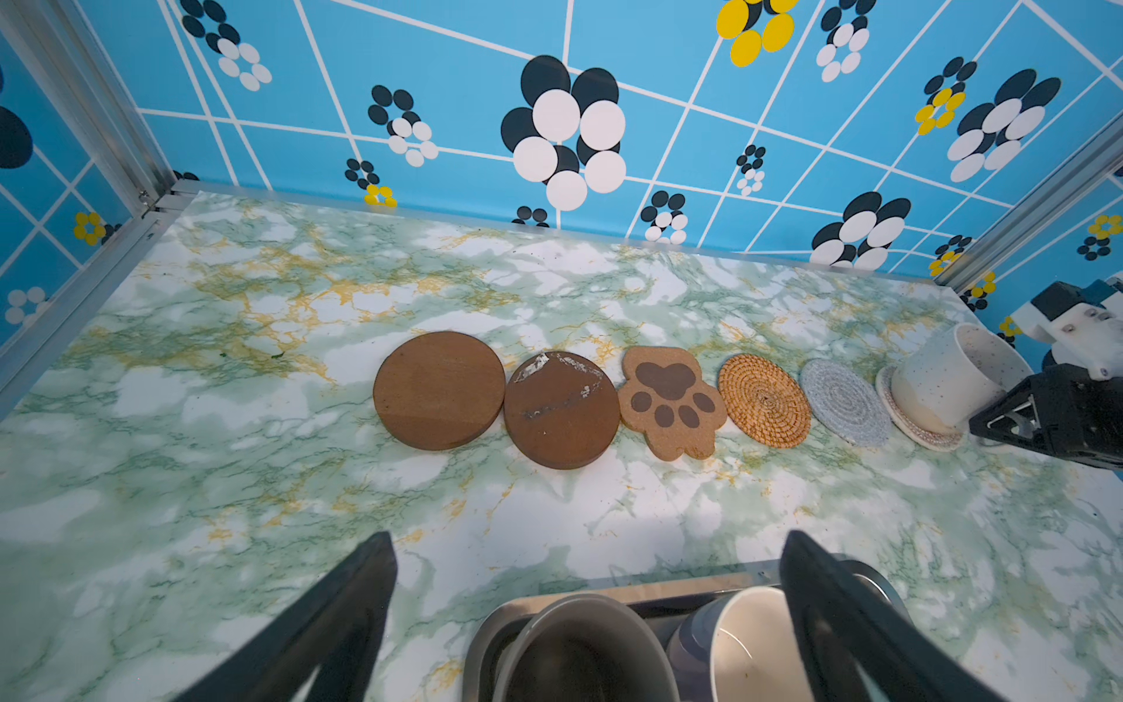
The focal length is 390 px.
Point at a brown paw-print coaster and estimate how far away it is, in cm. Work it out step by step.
Position in the image: (672, 408)
Endpoints: (673, 348), (673, 460)
Span in pixels = 460 - 348 = 112 px
Physical span ≈ 12.0 cm
Distance = focal length × physical span / span in pixels = 390 × 12.0 / 112 = 41.8 cm
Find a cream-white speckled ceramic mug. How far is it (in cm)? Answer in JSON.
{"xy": [965, 369], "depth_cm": 39.7}
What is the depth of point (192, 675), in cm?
22.2
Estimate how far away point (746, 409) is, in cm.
41.8
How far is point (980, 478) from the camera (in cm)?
43.8
